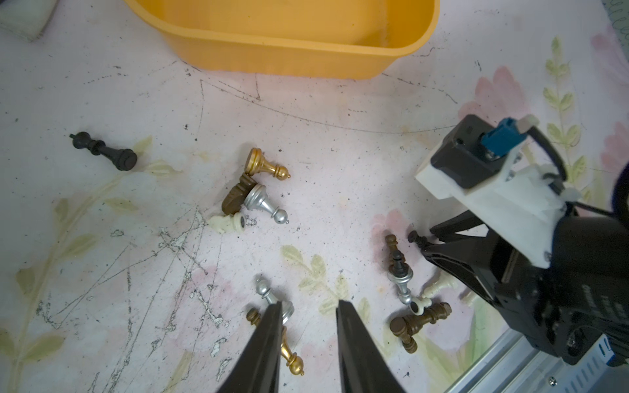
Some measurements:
For this image, determine the depth of the brown pawn at pixel (x=234, y=199). (Unit: m) Answer in JSON.
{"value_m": 0.195}
Tell me the sideways distance I'd have to cover to line up with the brass-gold pawn at pixel (x=256, y=165). (Unit: m) Answer in JSON. Count right as positive.
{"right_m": -0.047}
Along the line the hand is pointing, how far ahead of the fingertips does the brass-gold pawn at pixel (x=256, y=165) lie, in m? Answer in JSON.
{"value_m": 0.120}
